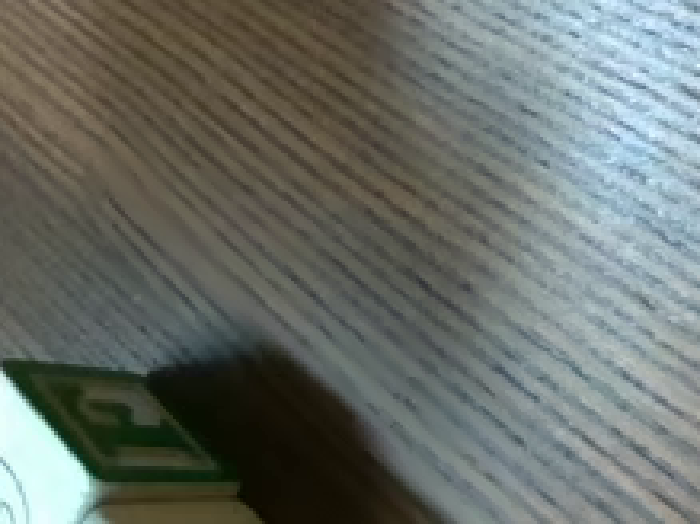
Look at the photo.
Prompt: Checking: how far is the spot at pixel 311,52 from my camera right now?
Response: Roughly 6.2in.

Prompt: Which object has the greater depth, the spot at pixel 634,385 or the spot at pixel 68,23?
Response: the spot at pixel 68,23

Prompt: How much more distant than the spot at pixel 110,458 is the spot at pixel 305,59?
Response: Approximately 0.9in.

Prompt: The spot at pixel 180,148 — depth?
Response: Around 6.7in.

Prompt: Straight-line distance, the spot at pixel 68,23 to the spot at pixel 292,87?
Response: Estimated: 2.3in.

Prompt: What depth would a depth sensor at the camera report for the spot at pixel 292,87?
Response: That's 6.2in.

